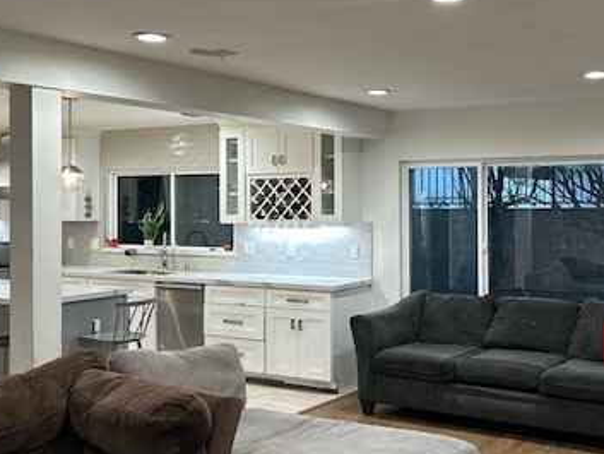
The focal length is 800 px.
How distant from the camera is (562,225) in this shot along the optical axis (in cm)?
634

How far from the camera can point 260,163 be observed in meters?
7.40

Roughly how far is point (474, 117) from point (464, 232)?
99 centimetres

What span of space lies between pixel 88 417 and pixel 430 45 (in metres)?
2.35

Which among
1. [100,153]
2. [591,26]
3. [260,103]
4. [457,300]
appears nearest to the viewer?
[591,26]

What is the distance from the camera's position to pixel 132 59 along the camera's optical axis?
442cm

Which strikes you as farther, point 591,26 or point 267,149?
point 267,149

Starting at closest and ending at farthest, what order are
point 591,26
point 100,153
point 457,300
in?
point 591,26 → point 457,300 → point 100,153

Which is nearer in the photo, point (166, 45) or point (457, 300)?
point (166, 45)

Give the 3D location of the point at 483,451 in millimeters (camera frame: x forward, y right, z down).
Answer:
(5078, 1152, 1419)

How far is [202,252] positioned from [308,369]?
214cm

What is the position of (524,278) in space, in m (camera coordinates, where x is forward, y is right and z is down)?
(6.52, 1.83, 0.42)

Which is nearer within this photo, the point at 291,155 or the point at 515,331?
the point at 515,331

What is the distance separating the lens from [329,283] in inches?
269

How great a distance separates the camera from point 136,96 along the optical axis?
14.6ft

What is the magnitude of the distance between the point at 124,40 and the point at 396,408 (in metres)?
3.49

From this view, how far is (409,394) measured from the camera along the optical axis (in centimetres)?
574

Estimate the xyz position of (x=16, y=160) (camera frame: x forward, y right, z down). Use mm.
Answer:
(4053, -1404, -332)

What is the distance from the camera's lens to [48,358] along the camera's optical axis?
4.07 m

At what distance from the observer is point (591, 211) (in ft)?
20.3

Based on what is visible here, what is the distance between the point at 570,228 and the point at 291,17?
3.70m

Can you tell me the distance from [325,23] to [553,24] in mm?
1024

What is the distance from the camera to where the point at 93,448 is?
328cm
